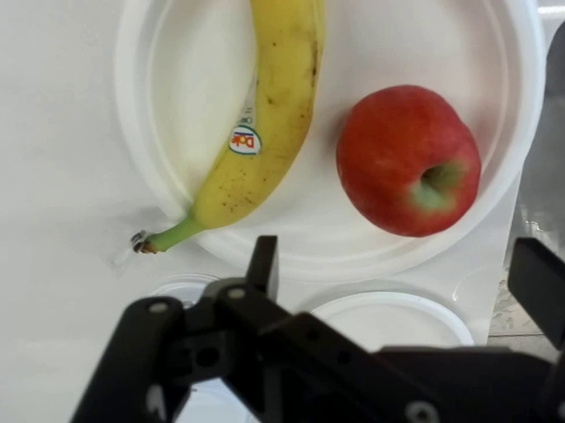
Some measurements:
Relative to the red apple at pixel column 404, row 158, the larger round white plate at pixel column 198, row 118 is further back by 2 inches.
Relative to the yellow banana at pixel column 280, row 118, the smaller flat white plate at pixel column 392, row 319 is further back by 4 inches.
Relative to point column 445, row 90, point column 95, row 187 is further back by 2 inches.
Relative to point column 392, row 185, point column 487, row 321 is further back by 4 inches.
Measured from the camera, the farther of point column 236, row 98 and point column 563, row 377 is point column 236, row 98.
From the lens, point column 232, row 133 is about 9 inches away.
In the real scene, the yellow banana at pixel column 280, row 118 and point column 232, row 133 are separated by 1 inch, point to point.
